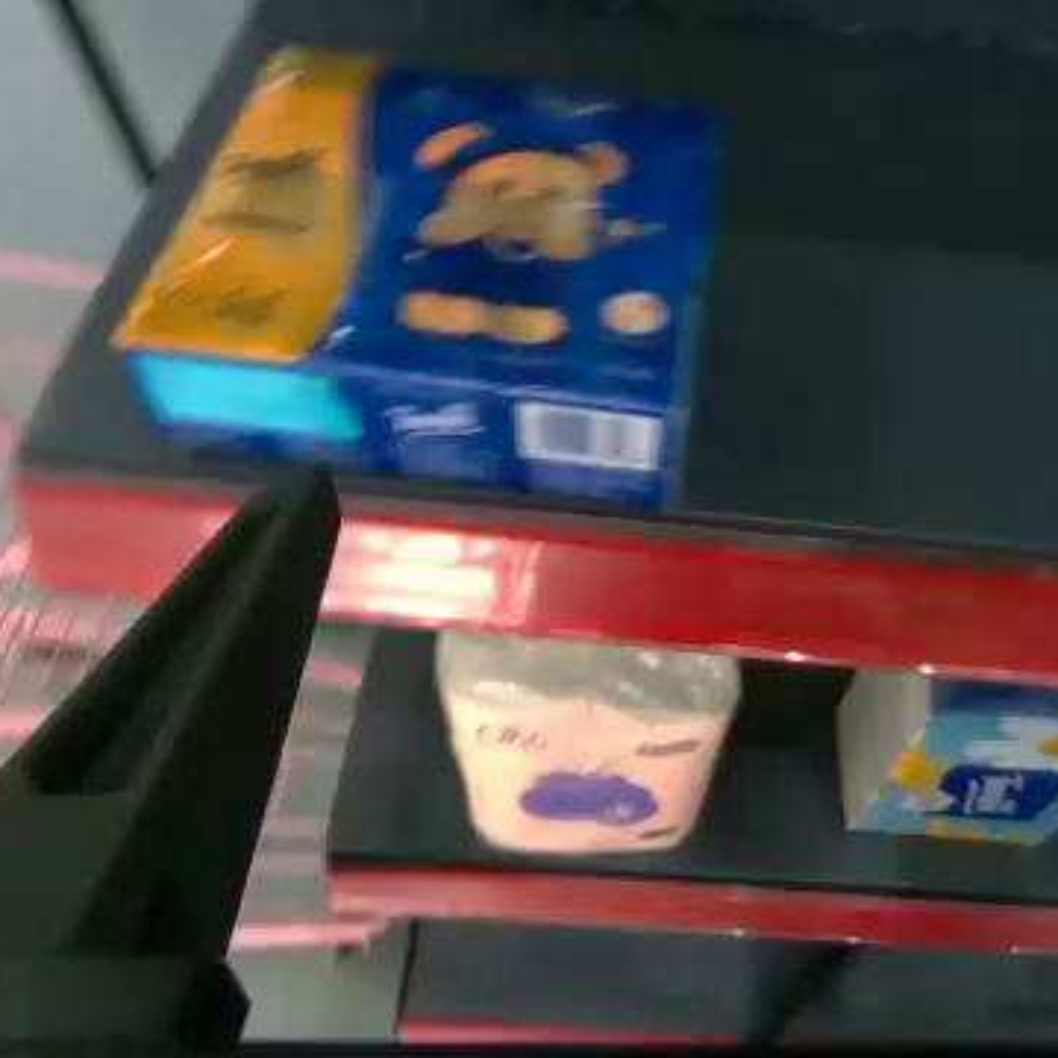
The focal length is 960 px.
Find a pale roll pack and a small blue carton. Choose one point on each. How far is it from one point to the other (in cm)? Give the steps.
Pale roll pack: pixel (583, 747), depth ~ 56.3 cm
Small blue carton: pixel (994, 756), depth ~ 58.1 cm
Offset in the image plane ~ 25.0 cm
Depth offset = 58.1 - 56.3 = 1.8 cm
Distance = sqrt(offset in the image plane**2 + depth offset**2) = sqrt(25.0**2 + 1.8**2) = 25.1 cm
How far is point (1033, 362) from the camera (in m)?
0.363
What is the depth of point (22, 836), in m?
0.074
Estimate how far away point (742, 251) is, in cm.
38.4
